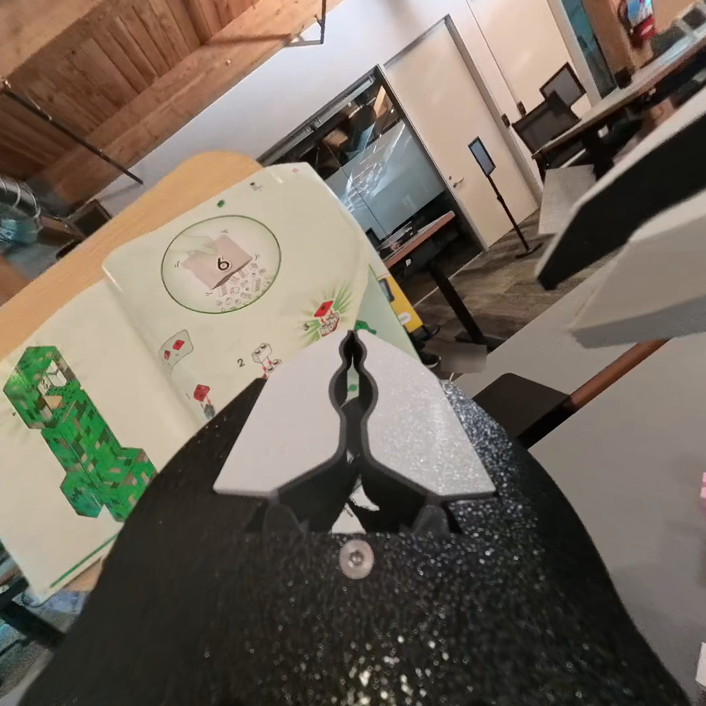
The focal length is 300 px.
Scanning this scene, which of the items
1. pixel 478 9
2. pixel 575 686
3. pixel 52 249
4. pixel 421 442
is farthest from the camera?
pixel 478 9

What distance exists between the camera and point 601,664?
1.55 inches

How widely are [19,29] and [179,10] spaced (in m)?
1.323

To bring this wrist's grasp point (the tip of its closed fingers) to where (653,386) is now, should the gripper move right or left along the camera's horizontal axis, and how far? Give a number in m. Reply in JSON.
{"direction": "right", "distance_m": 0.251}

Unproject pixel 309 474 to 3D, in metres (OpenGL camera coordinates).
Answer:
(-0.010, -0.027, -0.067)

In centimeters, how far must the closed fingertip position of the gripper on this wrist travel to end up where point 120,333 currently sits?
20.2

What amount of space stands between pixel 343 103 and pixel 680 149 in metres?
4.297

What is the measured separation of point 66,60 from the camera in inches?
90.01

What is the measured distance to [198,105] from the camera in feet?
9.835

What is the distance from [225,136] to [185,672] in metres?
4.116

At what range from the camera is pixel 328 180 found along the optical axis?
347.0cm

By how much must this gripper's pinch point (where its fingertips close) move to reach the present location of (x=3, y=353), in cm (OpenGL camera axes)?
(-28.4, -1.0, -9.7)

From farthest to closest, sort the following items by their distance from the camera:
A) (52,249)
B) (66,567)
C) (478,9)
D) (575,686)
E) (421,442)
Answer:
(478,9), (52,249), (66,567), (421,442), (575,686)

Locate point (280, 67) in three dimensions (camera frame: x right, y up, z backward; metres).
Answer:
(-0.763, 3.003, -3.112)

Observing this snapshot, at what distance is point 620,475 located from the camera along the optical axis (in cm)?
21.0

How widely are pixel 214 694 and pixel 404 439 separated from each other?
0.053 metres

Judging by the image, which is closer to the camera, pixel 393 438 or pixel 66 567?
pixel 393 438

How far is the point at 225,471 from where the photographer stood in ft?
0.221

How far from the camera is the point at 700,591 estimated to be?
14.8 centimetres

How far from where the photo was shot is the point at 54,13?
1792mm

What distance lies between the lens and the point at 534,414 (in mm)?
302

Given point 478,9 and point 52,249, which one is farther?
point 478,9

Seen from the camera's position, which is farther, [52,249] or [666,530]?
[52,249]

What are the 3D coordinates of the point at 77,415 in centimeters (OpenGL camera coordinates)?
(-21.6, -4.9, -23.2)

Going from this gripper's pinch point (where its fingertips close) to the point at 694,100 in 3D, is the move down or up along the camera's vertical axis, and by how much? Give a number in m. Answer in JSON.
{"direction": "up", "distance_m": 0.051}

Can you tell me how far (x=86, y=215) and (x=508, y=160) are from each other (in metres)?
4.856

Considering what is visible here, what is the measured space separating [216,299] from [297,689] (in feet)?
0.668
